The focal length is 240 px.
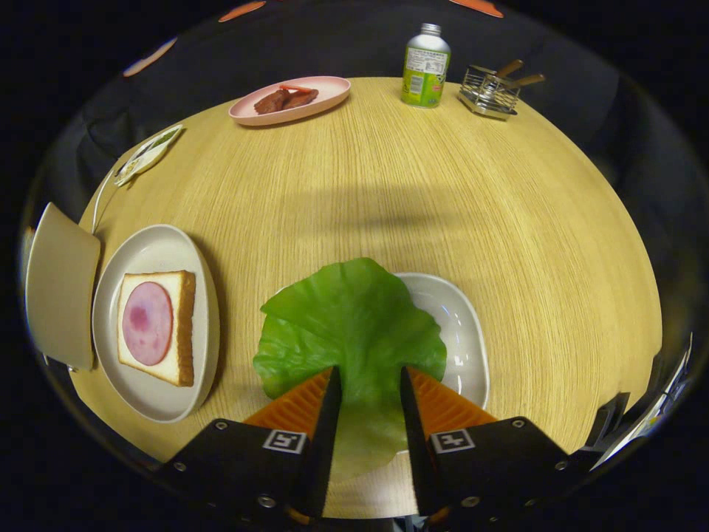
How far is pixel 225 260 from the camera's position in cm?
18.9

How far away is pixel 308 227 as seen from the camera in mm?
194

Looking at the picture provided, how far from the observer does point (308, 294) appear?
15.4 cm

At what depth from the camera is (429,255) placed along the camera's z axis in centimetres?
17.5

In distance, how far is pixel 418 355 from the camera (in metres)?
0.138

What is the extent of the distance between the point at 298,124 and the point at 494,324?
34.4cm

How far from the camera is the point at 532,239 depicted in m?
0.175

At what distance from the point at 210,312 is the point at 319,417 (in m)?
0.112

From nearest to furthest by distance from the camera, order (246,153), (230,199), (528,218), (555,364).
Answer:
(555,364) < (528,218) < (230,199) < (246,153)

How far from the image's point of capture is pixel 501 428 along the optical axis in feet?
0.185

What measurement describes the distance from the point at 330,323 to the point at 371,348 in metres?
0.031

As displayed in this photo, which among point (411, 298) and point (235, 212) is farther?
point (235, 212)

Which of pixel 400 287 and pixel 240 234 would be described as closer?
pixel 400 287

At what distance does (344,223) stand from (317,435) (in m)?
0.167

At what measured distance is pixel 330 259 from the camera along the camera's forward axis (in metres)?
0.180

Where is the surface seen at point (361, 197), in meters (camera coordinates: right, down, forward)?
(0.005, -0.068, 0.203)

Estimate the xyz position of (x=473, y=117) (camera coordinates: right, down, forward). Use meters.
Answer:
(0.170, -0.260, 0.265)
